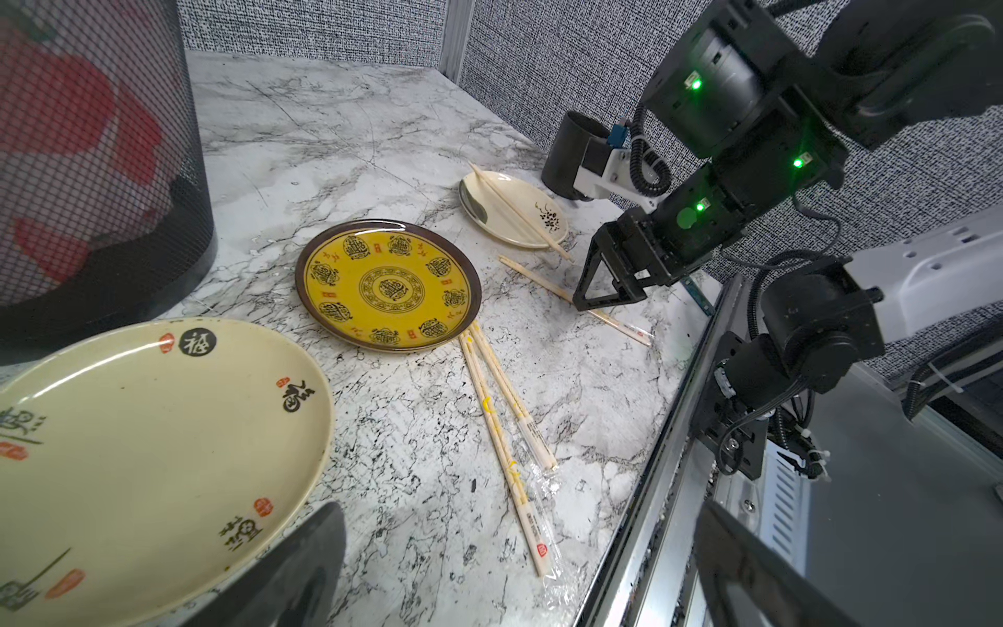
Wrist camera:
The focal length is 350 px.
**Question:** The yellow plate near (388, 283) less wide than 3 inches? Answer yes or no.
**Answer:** No.

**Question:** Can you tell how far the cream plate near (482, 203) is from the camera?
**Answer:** 17.5 inches.

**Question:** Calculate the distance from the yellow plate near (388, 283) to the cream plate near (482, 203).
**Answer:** 7.4 inches.

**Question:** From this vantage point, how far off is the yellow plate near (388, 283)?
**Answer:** 12.1 inches.

